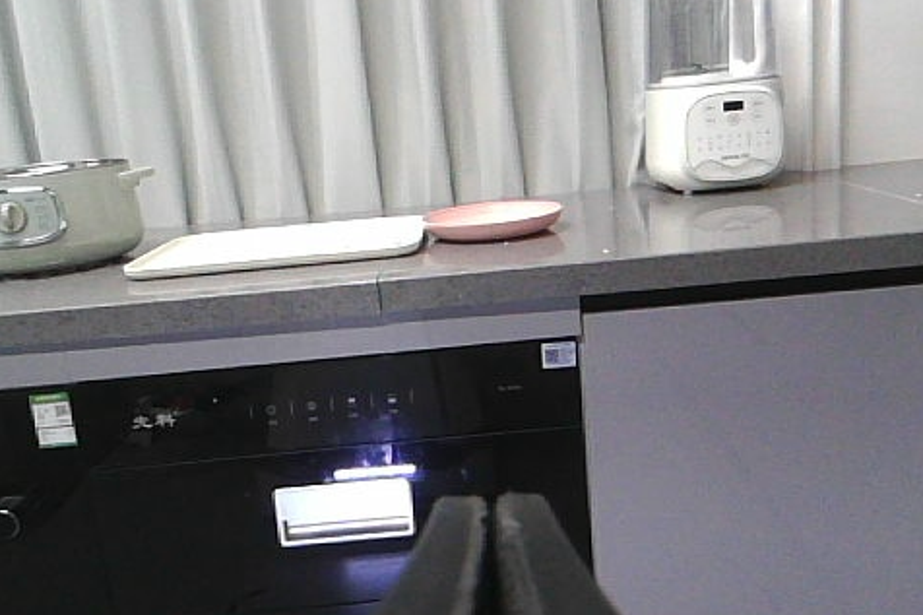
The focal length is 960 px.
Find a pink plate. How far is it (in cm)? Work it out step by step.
Pixel: (507, 220)
Edges: (425, 225), (559, 215)
Size in pixels = sqrt((559 - 425)**2 + (225 - 215)**2) = 134 px
Physical size ~ 17.8 cm
Depth = focal length * physical size / size in pixels = 960 * 17.8 / 134 = 127.5 cm
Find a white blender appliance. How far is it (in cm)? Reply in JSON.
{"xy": [714, 134], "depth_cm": 146.3}
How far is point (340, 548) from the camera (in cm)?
117.7
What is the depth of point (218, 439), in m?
1.136
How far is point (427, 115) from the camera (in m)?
1.644
